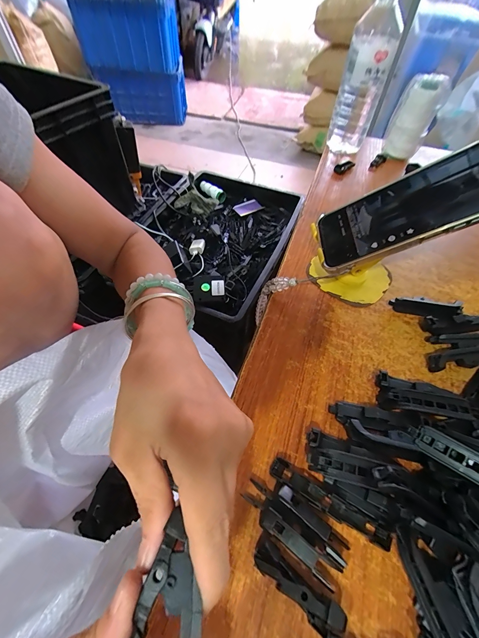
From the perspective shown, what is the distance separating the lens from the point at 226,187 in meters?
1.029

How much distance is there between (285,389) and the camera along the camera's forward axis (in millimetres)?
251

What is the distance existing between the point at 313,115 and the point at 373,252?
1.862 metres

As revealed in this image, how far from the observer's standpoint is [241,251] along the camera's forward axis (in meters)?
0.862

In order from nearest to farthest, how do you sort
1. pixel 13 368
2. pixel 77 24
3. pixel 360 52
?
1. pixel 13 368
2. pixel 360 52
3. pixel 77 24

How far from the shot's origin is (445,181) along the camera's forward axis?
0.810 ft

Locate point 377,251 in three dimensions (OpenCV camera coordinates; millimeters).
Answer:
(128, -62, 257)

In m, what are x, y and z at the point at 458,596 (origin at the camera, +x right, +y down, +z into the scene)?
(0.124, 0.157, 0.157)

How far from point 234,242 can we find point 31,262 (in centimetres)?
75.1

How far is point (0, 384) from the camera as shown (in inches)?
8.56

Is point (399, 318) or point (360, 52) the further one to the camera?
point (360, 52)

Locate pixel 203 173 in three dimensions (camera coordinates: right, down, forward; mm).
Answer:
(-137, -556, 1061)

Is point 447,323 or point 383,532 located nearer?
point 383,532

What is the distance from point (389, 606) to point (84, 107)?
88.4 centimetres

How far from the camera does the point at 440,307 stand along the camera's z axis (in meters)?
0.295

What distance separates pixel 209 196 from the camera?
0.987 metres

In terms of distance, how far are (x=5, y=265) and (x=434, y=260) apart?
0.437m

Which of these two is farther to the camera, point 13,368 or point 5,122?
point 13,368

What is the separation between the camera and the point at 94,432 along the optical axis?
29.7 centimetres

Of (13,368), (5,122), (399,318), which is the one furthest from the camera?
(399,318)

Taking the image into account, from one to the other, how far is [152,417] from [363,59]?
22.49 inches

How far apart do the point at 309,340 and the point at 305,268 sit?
0.104 metres

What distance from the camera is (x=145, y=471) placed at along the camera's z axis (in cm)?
13.4
